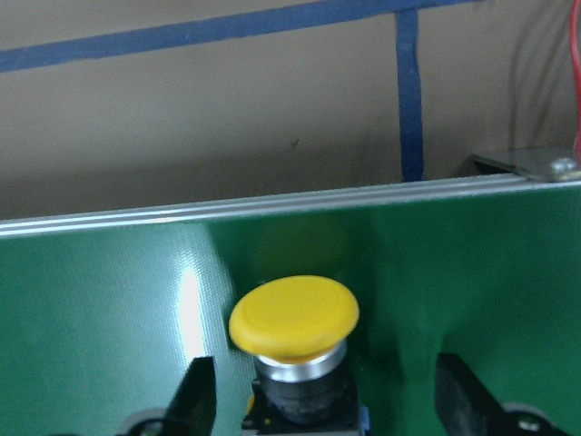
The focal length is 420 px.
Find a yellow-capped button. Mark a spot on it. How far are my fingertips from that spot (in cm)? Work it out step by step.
Where the fingertips would meet: pixel (323, 370), depth: about 16.0 cm
Yellow-capped button: pixel (293, 318), depth: about 12.7 cm
Ahead = object depth - fingertip depth = 12.7 - 16.0 = -3.3 cm
Right of the fingertips: about -1.1 cm
Down from the fingertips: about -2.8 cm
Distance = sqrt(ahead^2 + right^2 + down^2) = sqrt((-3.3)^2 + (-1.1)^2 + (-2.8)^2) = 4.5 cm
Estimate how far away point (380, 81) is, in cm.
19.6
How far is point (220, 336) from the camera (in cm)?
15.6
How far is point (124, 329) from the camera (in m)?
0.160
